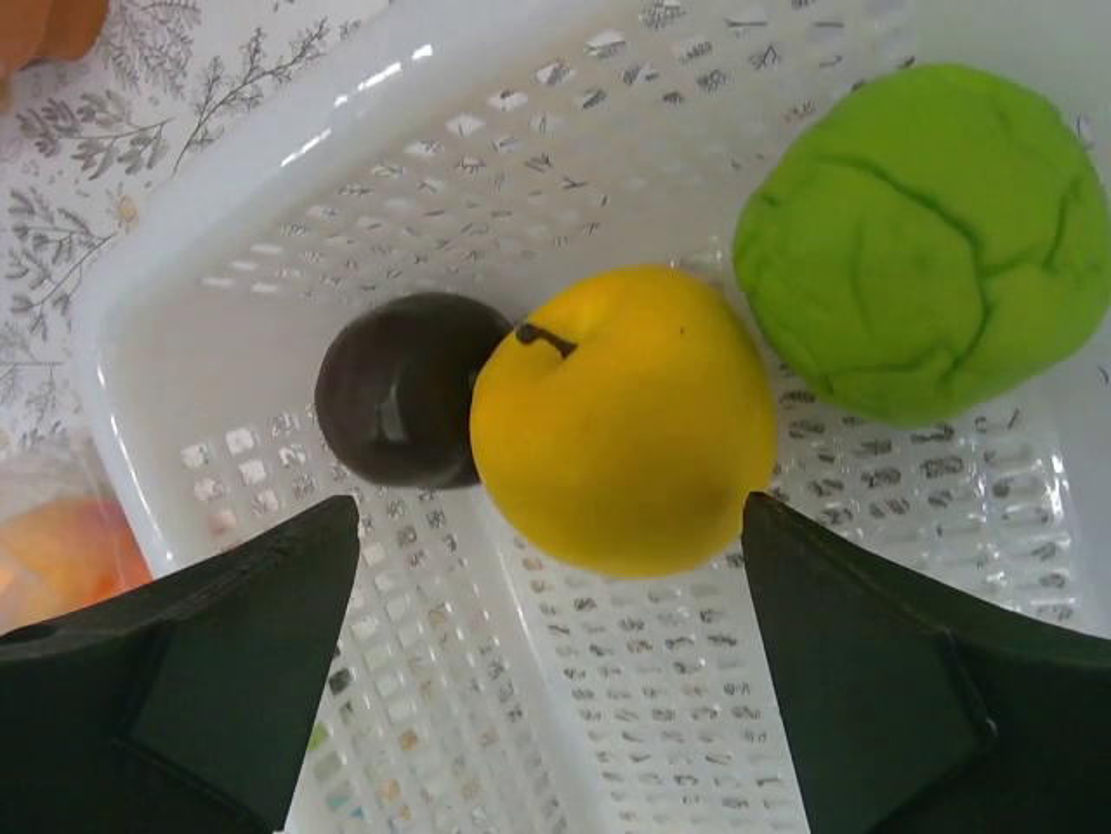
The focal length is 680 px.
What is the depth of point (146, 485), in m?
0.188
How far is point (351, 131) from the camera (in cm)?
12.6
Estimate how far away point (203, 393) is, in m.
0.197
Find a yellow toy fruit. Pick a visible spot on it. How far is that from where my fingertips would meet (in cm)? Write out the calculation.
Where the fingertips would meet: pixel (549, 512), depth: about 14.9 cm
Yellow toy fruit: pixel (622, 412), depth: about 14.4 cm
Forward = object depth - fingertip depth = 14.4 - 14.9 = -0.5 cm
Right of the fingertips: about 1.5 cm
Down from the fingertips: about -2.2 cm
Straight-line distance = sqrt(forward^2 + right^2 + down^2) = sqrt((-0.5)^2 + 1.5^2 + (-2.2)^2) = 2.7 cm
